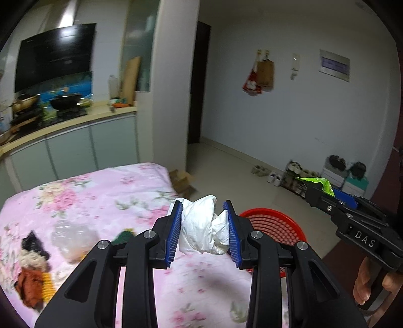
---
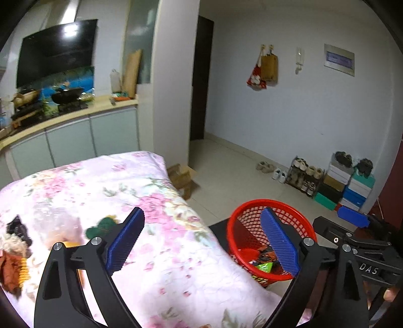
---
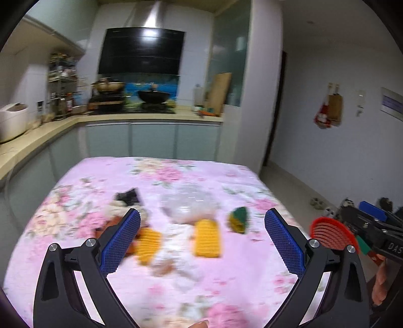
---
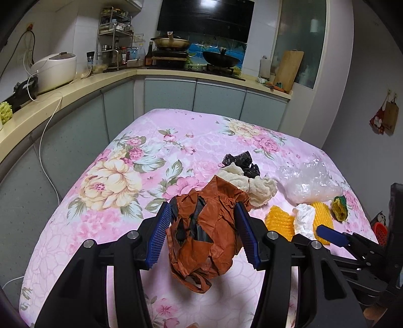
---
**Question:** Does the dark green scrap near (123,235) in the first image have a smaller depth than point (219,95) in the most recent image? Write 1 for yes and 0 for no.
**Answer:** 1

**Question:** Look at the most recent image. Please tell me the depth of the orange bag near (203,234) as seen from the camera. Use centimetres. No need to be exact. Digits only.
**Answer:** 9

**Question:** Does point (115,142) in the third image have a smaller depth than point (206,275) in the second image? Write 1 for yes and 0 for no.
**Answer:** 0

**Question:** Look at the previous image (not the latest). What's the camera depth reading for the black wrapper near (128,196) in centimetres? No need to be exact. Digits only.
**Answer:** 29

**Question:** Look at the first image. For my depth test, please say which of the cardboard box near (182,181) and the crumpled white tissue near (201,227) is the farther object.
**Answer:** cardboard box

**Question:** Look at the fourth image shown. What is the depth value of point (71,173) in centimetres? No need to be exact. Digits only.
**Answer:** 41

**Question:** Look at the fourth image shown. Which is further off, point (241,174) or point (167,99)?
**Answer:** point (167,99)

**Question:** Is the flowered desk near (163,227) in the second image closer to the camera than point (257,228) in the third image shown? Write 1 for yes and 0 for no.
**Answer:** 1

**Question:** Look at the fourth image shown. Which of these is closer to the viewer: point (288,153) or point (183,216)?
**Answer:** point (183,216)

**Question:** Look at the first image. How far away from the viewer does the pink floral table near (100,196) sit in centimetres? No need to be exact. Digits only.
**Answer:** 34

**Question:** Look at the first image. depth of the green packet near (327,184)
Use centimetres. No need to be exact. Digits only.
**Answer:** 14

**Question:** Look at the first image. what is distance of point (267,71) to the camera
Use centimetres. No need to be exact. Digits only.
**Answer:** 142

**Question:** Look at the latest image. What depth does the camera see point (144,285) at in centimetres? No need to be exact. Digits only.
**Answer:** 11

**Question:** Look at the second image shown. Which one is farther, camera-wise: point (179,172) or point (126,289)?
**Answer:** point (179,172)

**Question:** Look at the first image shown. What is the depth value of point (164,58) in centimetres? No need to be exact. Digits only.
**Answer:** 79

